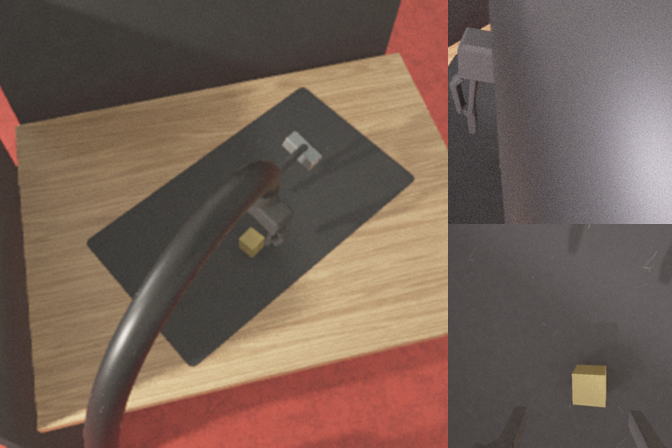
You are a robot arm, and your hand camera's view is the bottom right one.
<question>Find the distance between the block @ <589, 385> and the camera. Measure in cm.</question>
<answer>22.1</answer>
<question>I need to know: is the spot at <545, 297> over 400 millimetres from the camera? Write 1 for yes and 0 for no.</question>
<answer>0</answer>
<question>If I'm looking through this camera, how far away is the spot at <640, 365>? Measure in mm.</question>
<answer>240</answer>
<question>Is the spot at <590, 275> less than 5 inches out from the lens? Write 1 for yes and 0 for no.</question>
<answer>0</answer>
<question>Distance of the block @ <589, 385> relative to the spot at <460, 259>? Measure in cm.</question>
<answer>24.4</answer>
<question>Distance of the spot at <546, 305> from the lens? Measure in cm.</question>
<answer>25.8</answer>
